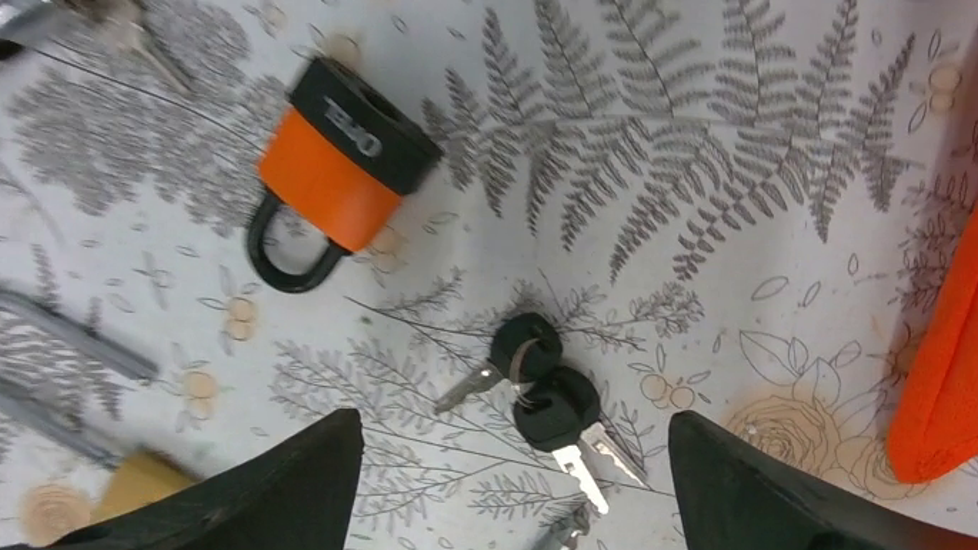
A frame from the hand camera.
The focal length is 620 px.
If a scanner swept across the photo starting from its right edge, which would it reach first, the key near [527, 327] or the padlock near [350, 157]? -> The key
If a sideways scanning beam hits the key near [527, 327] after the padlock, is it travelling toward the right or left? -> Right
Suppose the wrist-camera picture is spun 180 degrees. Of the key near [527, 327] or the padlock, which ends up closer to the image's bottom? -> The padlock
